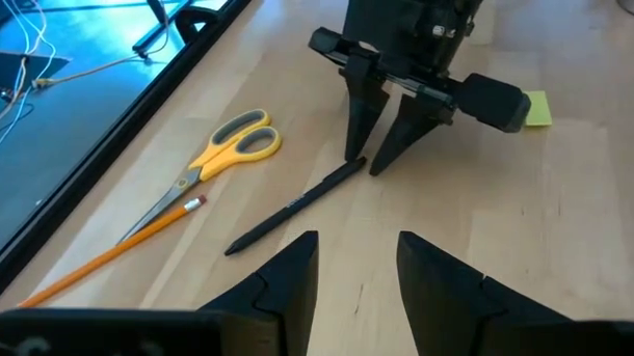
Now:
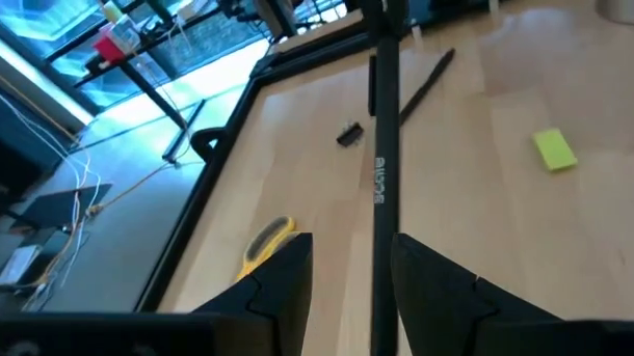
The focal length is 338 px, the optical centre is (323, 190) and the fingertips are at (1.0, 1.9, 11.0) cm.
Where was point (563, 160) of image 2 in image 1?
[540, 120]
